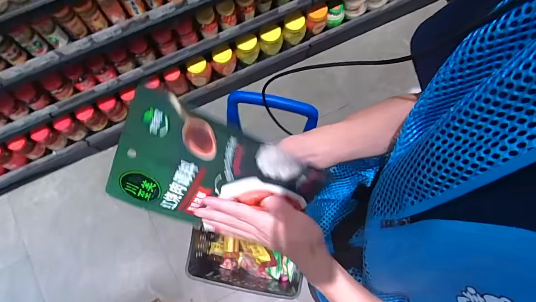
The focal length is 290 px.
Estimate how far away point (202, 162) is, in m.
0.346
